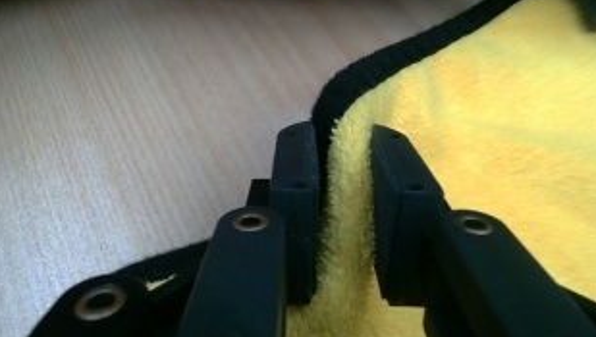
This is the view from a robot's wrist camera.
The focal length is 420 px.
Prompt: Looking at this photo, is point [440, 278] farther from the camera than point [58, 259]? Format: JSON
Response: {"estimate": false}

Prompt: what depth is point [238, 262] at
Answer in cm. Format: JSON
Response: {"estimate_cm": 6.3}

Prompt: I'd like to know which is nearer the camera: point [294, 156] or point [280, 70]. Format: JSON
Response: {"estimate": "point [294, 156]"}

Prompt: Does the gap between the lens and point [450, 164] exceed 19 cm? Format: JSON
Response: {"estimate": false}

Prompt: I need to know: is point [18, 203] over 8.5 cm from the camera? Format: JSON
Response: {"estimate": true}

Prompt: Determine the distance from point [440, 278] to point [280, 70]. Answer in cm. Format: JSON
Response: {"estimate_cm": 10.0}

